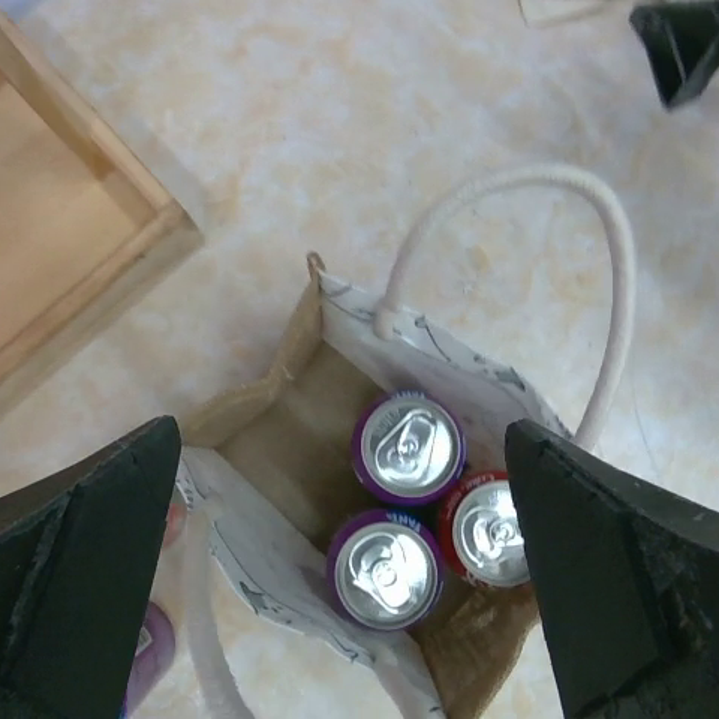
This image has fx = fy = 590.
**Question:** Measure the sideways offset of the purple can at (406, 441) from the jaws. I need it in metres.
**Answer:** Right: 0.035 metres

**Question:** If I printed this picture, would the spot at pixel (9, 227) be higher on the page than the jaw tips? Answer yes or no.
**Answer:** Yes

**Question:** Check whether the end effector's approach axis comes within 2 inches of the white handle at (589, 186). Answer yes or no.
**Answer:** No

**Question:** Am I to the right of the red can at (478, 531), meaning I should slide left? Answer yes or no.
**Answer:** No

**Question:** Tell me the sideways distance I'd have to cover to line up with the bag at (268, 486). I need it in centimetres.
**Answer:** Left: 5.3 centimetres

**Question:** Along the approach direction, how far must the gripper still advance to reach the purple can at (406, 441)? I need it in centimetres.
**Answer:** 9.2 centimetres

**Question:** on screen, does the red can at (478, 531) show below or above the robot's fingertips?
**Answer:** Below

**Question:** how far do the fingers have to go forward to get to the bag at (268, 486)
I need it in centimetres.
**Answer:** 12.3 centimetres

